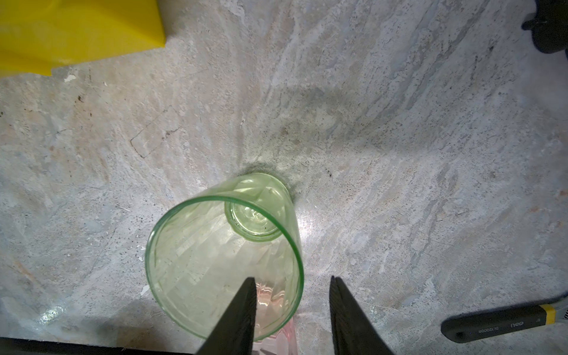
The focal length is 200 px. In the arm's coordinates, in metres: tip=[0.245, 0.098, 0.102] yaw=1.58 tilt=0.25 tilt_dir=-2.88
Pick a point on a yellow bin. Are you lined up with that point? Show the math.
Yellow bin: at (54, 33)
Going straight down, the gripper lands at: (296, 209)
Error right in the picture ≈ -0.137 m
Error up in the picture ≈ 0.119 m
Picture right, in the arm's axes = (cos(yaw), sin(yaw)) = (cos(1.58), sin(1.58)) = (-0.009, 1.000)
Picture up, in the arm's axes = (-sin(yaw), cos(yaw)) = (-1.000, -0.009)
Move = error right · picture right + error up · picture up = -0.137 · (-0.009, 1.000) + 0.119 · (-1.000, -0.009) = (-0.118, -0.138) m
New position = tip + move = (0.245, 0.098) + (-0.118, -0.138) = (0.127, -0.040) m
Length of the move = √((-0.118)² + (-0.138)²) = 0.182 m
Lined up (within 0.02 m)? 0.182 ≥ 0.02, so no
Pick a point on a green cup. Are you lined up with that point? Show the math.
Green cup: at (227, 235)
Going straight down, the gripper lands at: (296, 209)
Error right in the picture ≈ -0.062 m
Error up in the picture ≈ -0.020 m
Picture right, in the arm's axes = (cos(yaw), sin(yaw)) = (cos(1.58), sin(1.58)) = (-0.009, 1.000)
Picture up, in the arm's axes = (-sin(yaw), cos(yaw)) = (-1.000, -0.009)
Move = error right · picture right + error up · picture up = -0.062 · (-0.009, 1.000) + (-0.020) · (-1.000, -0.009) = (0.021, -0.062) m
New position = tip + move = (0.245, 0.098) + (0.021, -0.062) = (0.266, 0.036) m
Length of the move = √(0.021² + (-0.062)²) = 0.065 m
Lined up (within 0.02 m)? 0.065 ≥ 0.02, so no
